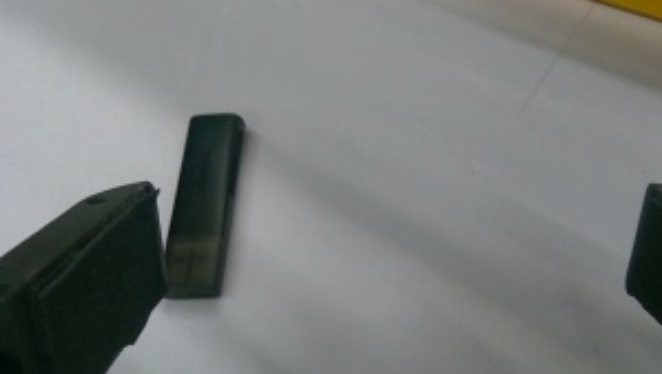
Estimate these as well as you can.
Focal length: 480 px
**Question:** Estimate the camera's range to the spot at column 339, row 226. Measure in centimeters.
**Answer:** 14.5 cm

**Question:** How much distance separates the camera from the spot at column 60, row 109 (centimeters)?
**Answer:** 18.2 cm

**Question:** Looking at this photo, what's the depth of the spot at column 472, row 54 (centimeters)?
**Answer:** 18.3 cm

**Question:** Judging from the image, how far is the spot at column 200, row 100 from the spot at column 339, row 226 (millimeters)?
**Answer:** 75 mm

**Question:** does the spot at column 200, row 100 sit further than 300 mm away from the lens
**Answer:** no

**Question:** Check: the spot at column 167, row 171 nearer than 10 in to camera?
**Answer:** yes

